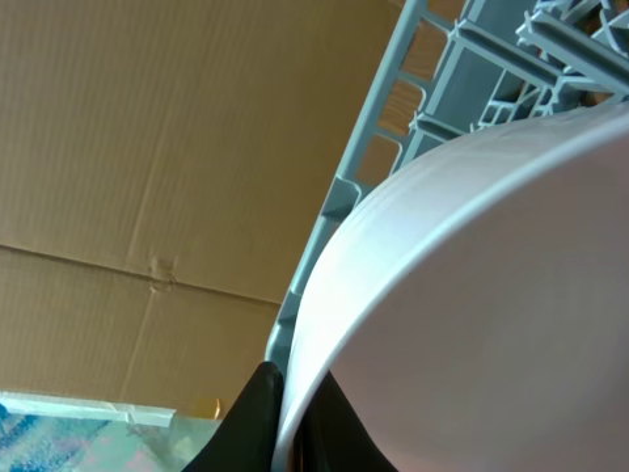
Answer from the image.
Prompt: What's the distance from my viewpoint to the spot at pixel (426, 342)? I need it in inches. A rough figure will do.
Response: 5 in

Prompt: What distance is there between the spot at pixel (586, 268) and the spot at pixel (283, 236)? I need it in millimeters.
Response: 424 mm

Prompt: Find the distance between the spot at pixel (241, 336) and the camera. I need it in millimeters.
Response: 577 mm

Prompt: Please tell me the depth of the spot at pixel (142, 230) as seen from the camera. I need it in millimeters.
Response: 478 mm

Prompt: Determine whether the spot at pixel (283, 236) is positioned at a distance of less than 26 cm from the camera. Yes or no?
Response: no

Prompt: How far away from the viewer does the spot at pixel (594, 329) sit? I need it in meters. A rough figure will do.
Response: 0.13 m

